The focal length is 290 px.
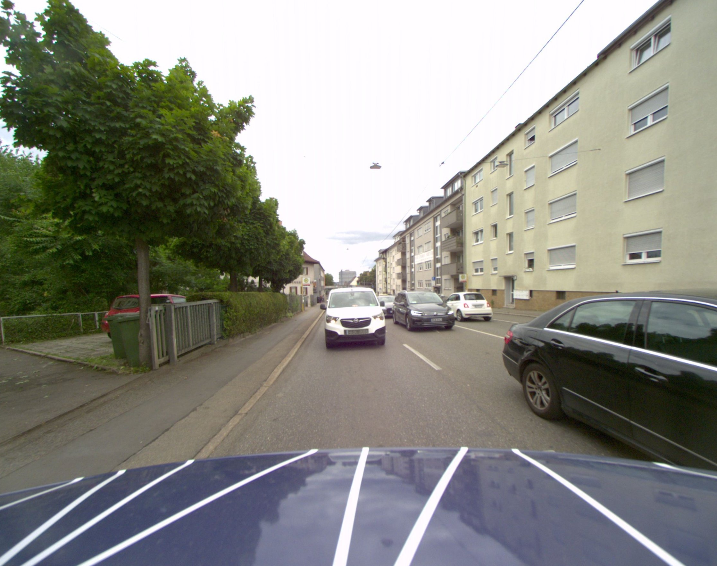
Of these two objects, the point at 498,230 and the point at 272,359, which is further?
the point at 498,230

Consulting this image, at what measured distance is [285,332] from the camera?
12.8 meters

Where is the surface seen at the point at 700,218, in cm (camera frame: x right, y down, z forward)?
(1268, -237, 1063)

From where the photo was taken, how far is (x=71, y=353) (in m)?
8.50

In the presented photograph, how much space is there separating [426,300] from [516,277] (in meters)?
12.2

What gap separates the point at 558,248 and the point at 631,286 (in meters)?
5.10

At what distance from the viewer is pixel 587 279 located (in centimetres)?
1544

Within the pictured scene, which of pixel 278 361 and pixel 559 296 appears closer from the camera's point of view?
pixel 278 361

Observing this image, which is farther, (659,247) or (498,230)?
(498,230)

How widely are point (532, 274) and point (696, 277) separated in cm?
922

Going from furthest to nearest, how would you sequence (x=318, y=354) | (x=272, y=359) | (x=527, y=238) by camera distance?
(x=527, y=238), (x=318, y=354), (x=272, y=359)

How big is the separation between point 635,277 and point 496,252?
11.7 meters

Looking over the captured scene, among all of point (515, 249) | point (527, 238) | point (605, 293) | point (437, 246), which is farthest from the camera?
point (437, 246)

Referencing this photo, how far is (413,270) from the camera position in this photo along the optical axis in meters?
51.2

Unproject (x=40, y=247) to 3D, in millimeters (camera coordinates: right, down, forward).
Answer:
(-12793, -1372, 12245)

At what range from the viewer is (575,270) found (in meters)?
16.2

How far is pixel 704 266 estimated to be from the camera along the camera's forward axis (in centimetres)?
1045

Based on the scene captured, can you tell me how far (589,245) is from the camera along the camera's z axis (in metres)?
15.4

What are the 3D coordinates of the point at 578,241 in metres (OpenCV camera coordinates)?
(12.26, -2.24, 16.10)

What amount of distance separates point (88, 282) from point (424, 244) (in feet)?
127

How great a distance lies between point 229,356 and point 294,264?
10840 millimetres

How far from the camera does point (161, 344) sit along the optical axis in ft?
19.3

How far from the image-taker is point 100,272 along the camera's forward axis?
13.7 meters
